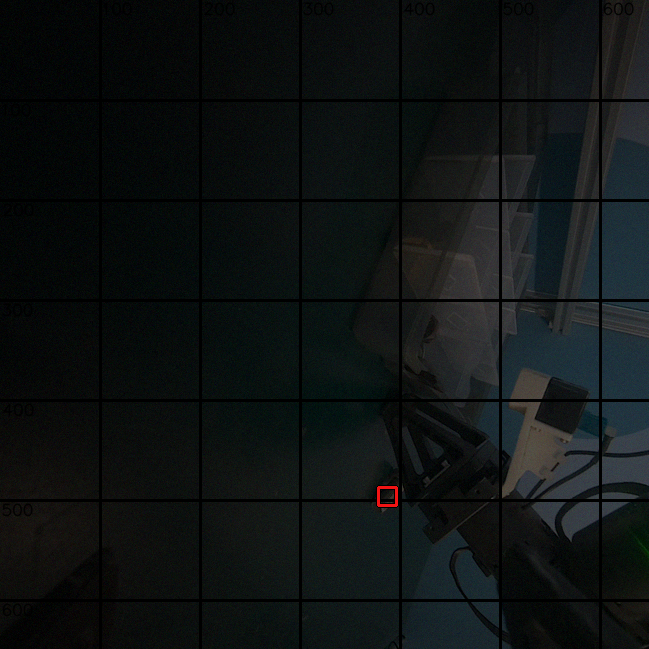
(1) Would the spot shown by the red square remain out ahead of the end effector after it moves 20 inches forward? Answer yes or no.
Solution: No.
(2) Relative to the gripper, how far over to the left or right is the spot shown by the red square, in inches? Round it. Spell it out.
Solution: Right by three inches.
